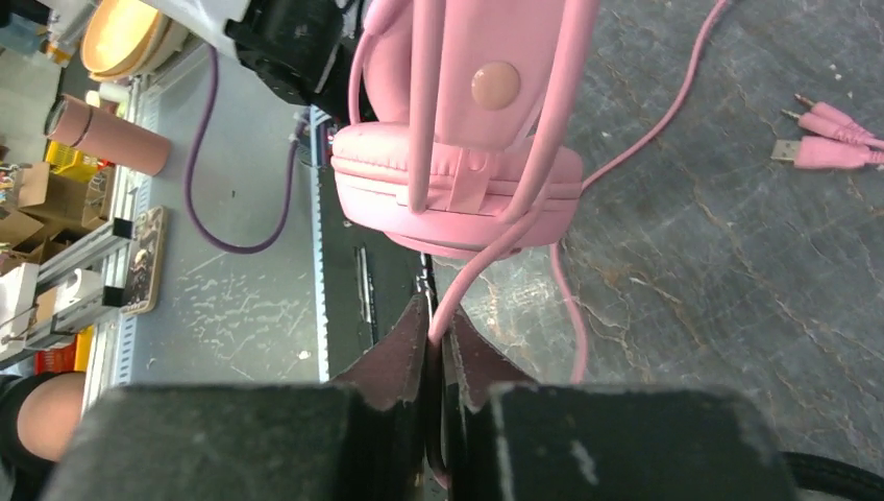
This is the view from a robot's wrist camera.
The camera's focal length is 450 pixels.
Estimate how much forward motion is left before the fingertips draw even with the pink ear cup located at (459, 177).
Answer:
0.022 m
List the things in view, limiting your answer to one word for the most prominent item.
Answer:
Headphones
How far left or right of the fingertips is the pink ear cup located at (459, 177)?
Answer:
0.007 m to the right
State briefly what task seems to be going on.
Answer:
Handling pink headphones
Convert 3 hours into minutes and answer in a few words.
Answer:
180 minutes
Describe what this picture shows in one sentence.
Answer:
A gripper is close to a pair of pink corded headphones above a grey, cracked-looking surface, with a cluttered work area off to the left.
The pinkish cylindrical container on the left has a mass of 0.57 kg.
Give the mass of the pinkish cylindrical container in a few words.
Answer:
0.57 kg
